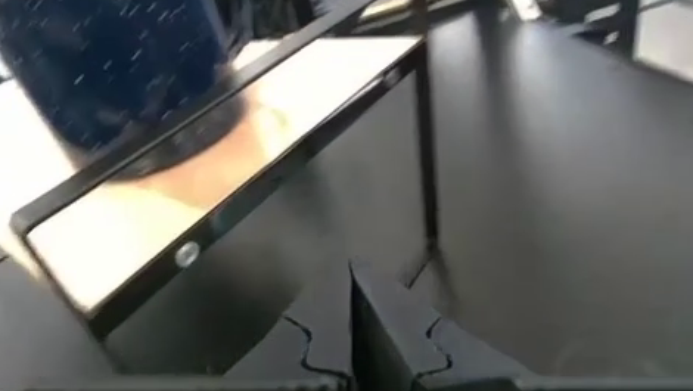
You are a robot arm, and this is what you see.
Tell me the distance from the viewpoint to pixel (28, 340). Use millimeters.
About 360 mm.
What distance separates pixel (244, 307) from the camera in millimeters?
About 341 mm.
Which of the two, pixel (87, 49) or pixel (506, 214), is further from the camera?
Pixel (506, 214).
If you stretched a string from pixel (359, 198) straight to pixel (506, 214), how long would it be in millimeters?
About 122 mm.
depth check: pixel (124, 222) vs pixel (359, 198), which is farther
Pixel (359, 198).
Looking at this photo, what's the depth of pixel (105, 158) in millimeters?
About 132 mm.
